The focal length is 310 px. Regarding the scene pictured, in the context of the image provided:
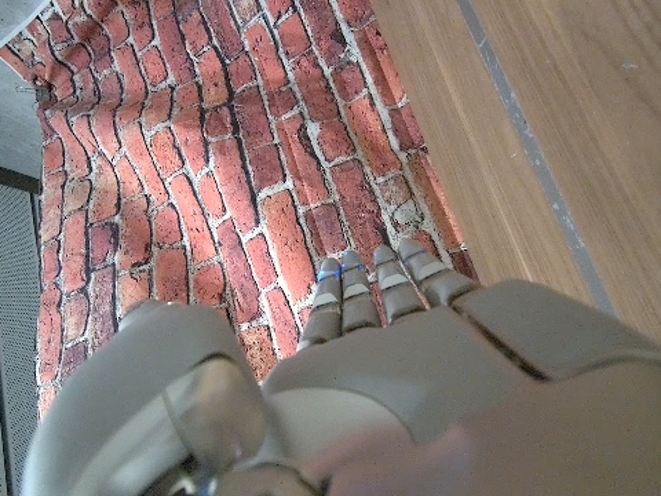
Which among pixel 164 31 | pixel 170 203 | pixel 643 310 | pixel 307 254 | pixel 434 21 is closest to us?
pixel 643 310

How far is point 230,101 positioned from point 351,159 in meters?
0.308

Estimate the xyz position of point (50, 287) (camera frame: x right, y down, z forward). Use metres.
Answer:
(-0.592, 0.076, 0.602)

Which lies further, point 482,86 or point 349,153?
point 349,153

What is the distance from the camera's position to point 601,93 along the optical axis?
19.9cm

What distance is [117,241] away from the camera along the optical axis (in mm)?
609

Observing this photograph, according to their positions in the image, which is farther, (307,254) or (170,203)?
(170,203)

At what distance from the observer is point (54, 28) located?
782 mm

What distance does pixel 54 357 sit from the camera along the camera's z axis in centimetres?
54.4

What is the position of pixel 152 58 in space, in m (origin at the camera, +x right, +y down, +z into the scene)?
(-0.453, -0.440, 0.755)

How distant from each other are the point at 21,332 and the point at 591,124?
1688 millimetres

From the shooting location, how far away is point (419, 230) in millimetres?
527

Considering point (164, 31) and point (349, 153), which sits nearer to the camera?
point (349, 153)

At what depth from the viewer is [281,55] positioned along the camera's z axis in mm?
686

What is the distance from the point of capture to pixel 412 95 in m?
0.550

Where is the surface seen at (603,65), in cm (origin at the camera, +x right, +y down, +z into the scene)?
(15.7, -9.7, 19.2)

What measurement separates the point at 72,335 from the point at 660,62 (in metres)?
0.797

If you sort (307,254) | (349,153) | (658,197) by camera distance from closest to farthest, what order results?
(658,197) → (307,254) → (349,153)

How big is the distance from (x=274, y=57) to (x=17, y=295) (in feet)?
4.389

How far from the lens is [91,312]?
1.825 feet

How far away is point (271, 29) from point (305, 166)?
1.162 ft

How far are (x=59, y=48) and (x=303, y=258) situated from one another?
0.887 m

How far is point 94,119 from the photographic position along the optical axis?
69.5 cm
